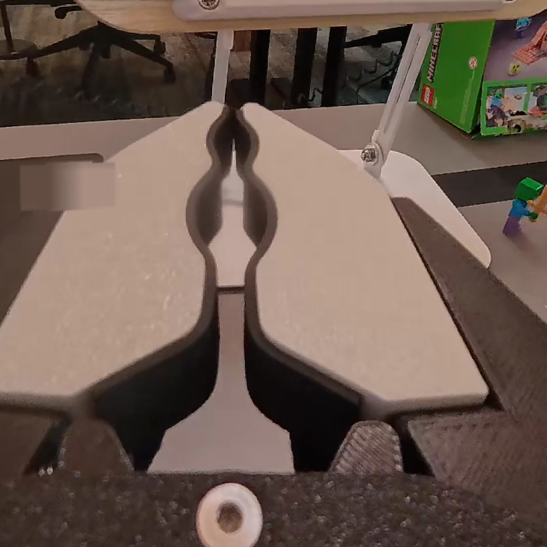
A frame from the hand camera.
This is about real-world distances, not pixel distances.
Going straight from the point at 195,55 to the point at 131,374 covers 108.0 in.
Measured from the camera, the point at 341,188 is 3.8 in away.
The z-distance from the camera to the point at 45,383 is 2.7 in.
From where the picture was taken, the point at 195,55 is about 99.9 in away.
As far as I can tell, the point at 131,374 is 2.7 in from the camera.
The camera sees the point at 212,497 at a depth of 2.2 in.
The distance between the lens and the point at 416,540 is 2.2 in.
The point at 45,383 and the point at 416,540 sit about 1.7 in from each other.
